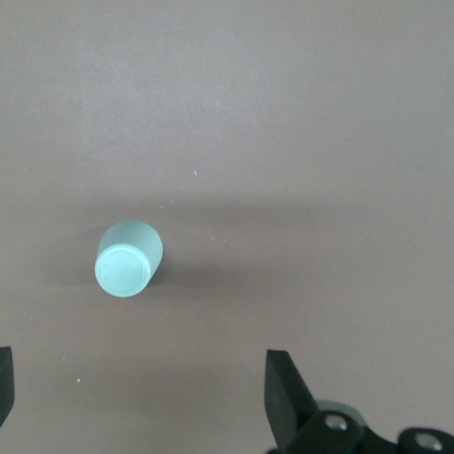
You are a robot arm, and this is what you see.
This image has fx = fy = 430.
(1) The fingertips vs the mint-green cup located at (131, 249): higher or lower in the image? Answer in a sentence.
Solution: The fingertips are lower in the image.
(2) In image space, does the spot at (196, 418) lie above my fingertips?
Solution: No.
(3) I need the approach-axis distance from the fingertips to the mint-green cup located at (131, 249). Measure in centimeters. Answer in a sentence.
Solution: The gripper's remaining advance to be level with the mint-green cup located at (131, 249) is 26.4 centimeters.
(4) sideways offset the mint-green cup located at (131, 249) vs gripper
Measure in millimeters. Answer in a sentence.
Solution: Lining my fingers up with the mint-green cup located at (131, 249) takes a sideways move of 28 millimeters to the left.
